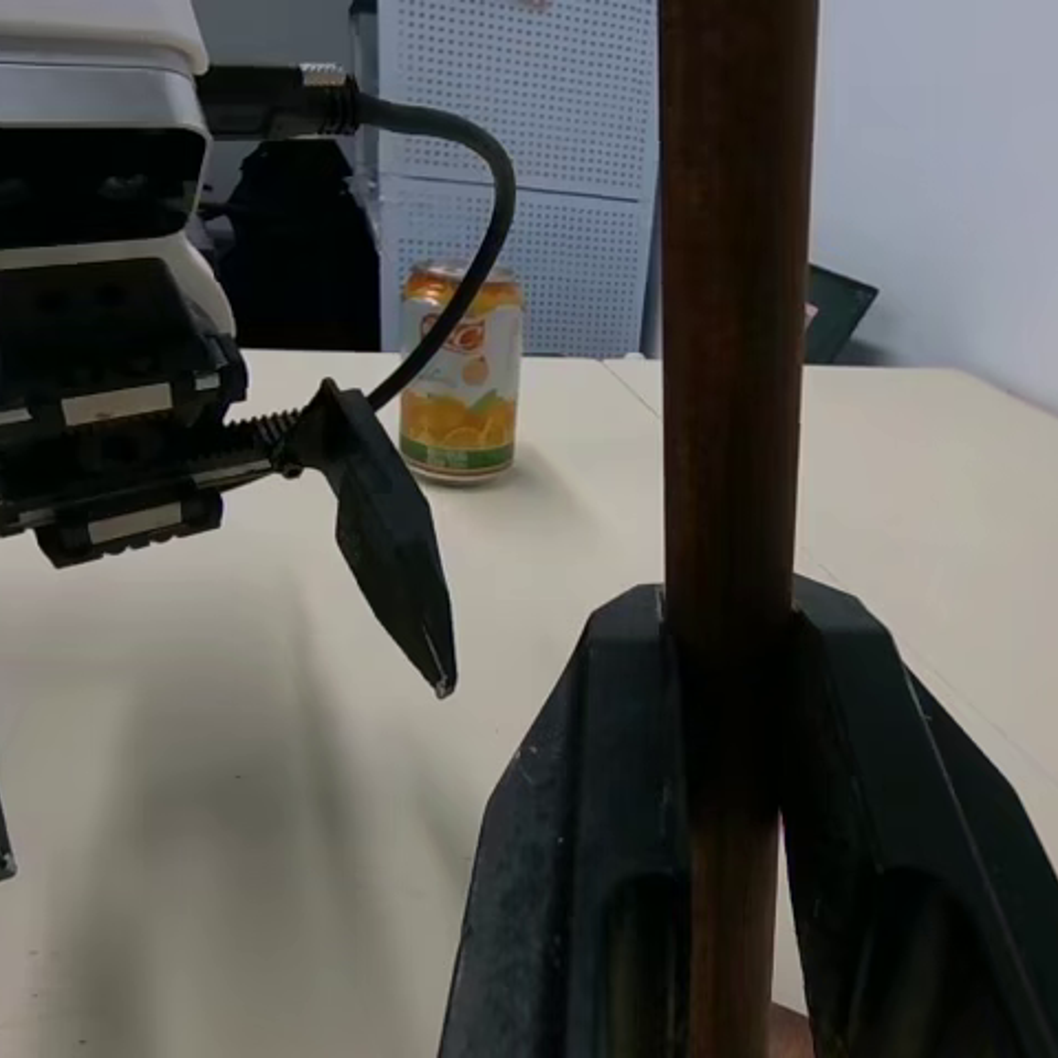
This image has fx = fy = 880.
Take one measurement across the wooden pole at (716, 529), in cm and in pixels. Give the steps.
Actual span ≈ 1.2 cm
Opposite edges: (664, 529), (794, 529)
Span in the image = 794 - 664 = 130 px
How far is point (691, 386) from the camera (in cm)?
7.4
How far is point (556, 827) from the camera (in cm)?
6.3
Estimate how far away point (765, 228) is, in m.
0.069
